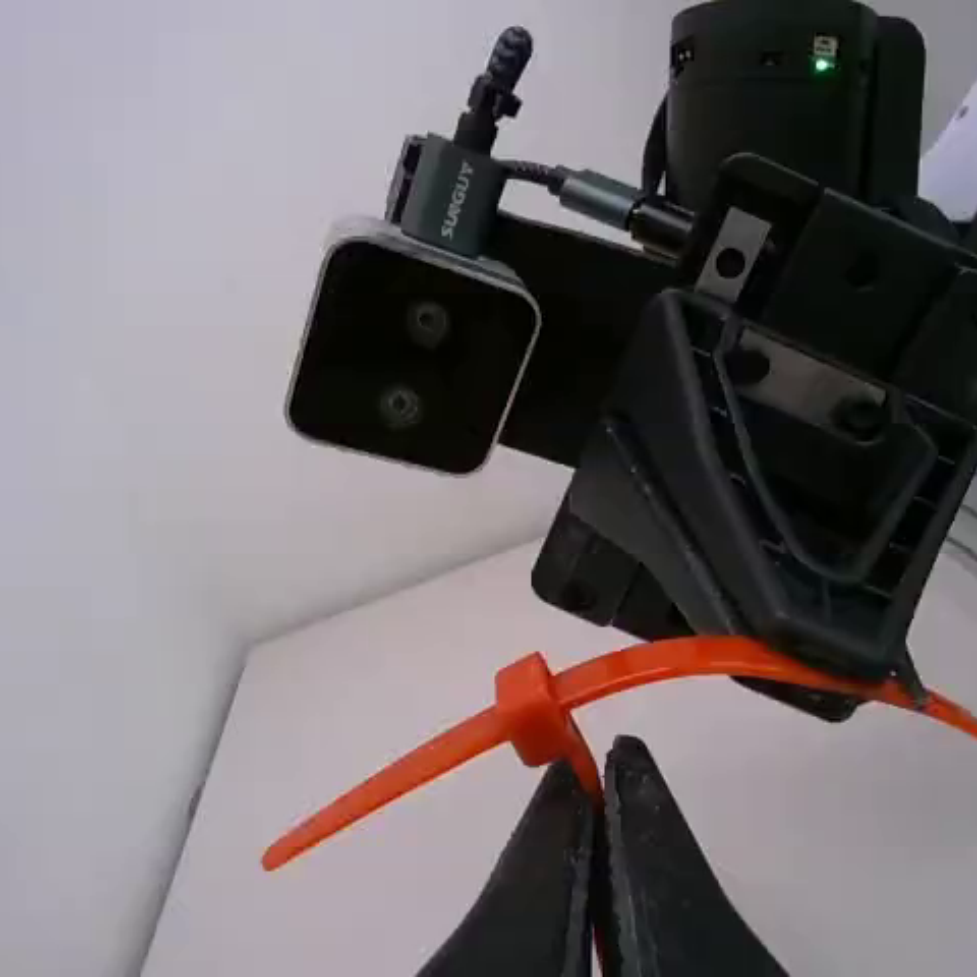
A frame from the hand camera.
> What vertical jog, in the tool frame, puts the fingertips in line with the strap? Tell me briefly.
1.6 cm up.
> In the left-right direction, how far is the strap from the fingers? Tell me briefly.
Around 0.8 cm to the left.
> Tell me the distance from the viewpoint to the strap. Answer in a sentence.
It's roughly 8.2 cm from the lens.
